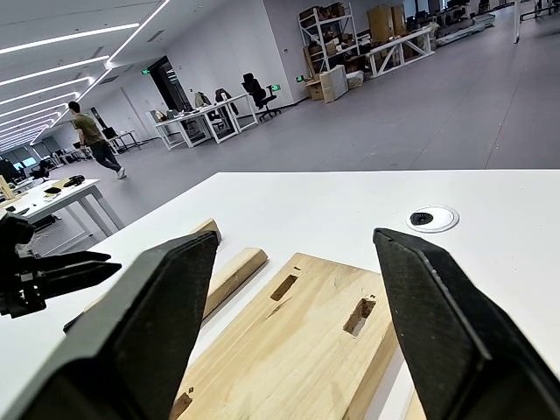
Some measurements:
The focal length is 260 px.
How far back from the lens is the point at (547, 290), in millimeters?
It's about 203 millimeters away.
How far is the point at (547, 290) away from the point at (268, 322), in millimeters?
Around 225 millimeters.
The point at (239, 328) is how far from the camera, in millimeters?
I'd say 246 millimeters.
